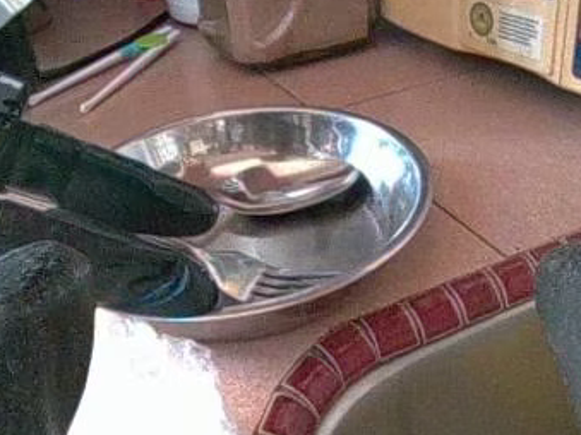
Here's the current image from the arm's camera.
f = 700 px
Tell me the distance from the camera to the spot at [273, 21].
46.8 centimeters
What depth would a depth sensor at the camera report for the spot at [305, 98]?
44.7 centimeters
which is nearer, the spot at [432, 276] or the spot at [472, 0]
the spot at [432, 276]
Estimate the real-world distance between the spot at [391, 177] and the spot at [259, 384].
11.8 centimeters
